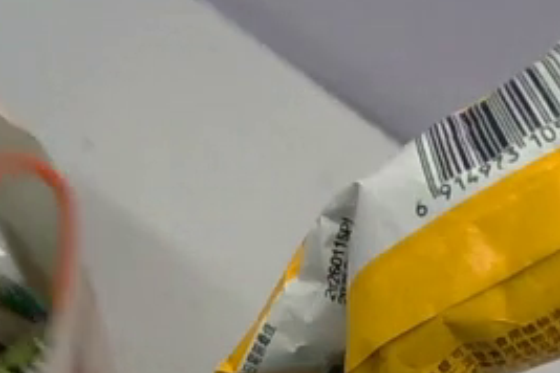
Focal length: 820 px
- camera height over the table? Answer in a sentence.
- The camera is at 49.9 cm.
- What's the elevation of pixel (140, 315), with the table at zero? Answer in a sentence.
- Its height is 0.0 cm.
